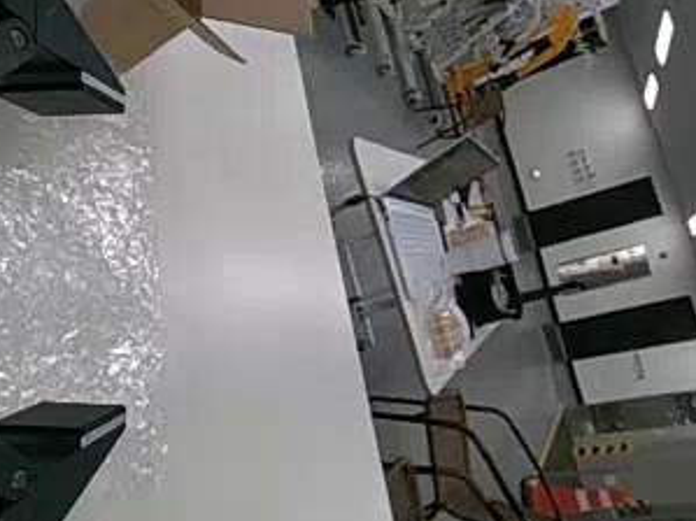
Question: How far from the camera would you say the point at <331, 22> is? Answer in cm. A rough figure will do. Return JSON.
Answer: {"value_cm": 339}

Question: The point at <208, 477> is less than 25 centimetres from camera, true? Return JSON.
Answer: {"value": false}

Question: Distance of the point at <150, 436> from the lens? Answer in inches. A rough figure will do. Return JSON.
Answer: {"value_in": 13}

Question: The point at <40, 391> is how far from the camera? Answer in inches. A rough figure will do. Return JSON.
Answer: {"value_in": 11}

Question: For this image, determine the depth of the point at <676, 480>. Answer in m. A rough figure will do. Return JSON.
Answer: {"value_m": 6.67}

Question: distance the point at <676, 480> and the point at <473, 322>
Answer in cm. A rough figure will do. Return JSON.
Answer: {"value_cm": 706}

